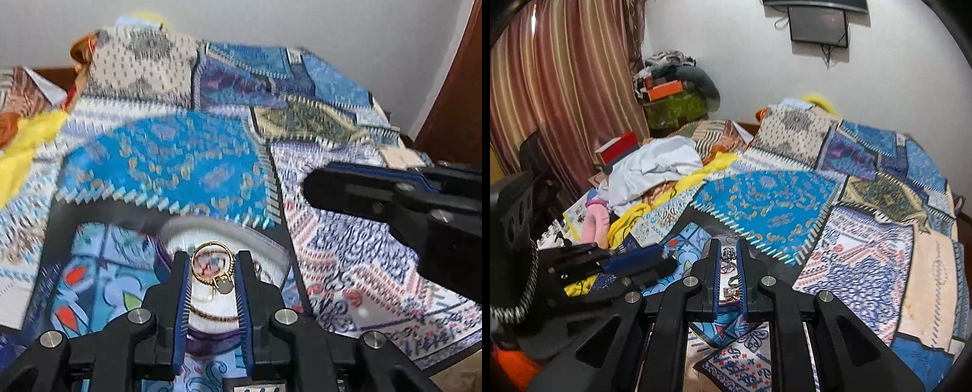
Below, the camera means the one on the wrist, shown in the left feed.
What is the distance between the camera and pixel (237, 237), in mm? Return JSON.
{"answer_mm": 229}
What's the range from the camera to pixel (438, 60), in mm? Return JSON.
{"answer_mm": 1659}
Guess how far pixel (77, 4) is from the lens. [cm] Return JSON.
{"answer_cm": 100.7}
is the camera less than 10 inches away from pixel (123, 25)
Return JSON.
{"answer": false}
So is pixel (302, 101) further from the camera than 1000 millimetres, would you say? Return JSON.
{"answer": false}
